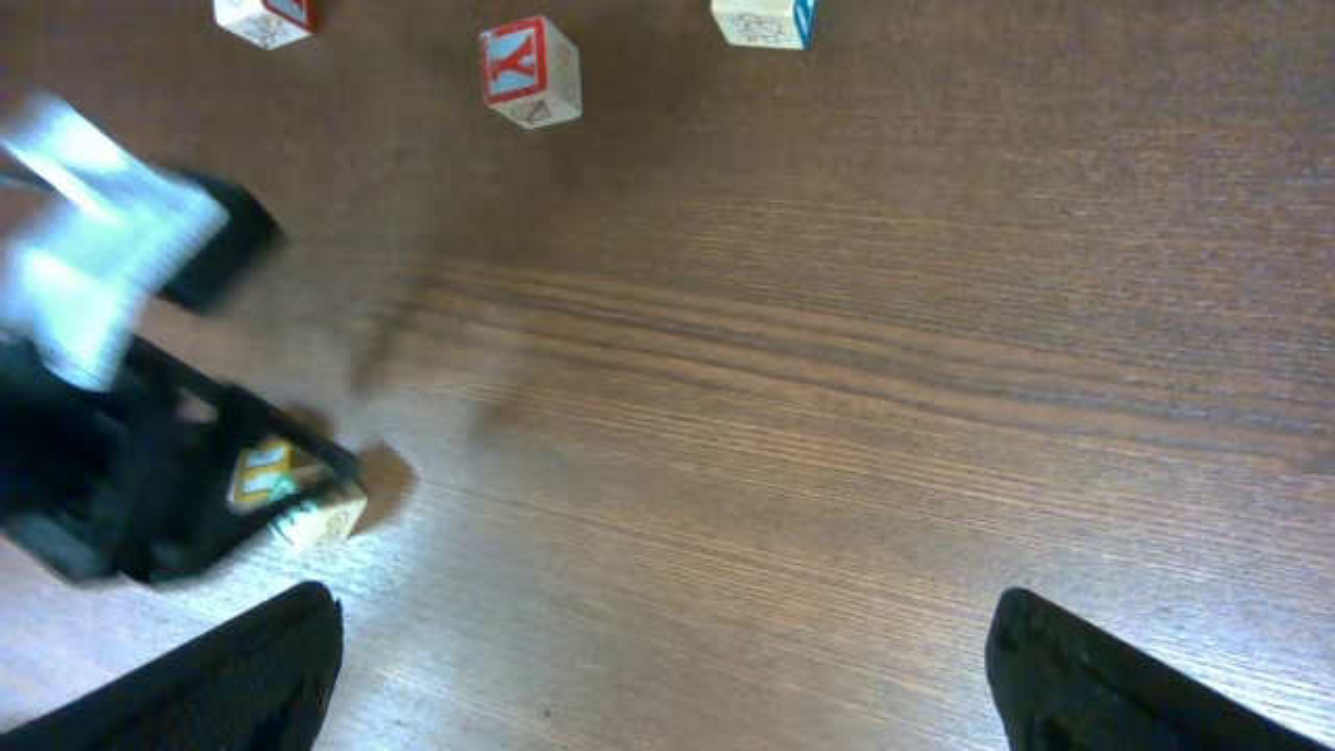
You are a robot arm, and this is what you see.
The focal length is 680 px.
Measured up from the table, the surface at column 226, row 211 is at 11.3cm.
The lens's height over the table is 27.1cm.
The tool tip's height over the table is 18.2cm.
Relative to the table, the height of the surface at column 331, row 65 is 0.0cm.
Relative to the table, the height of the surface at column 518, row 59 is 3.1cm.
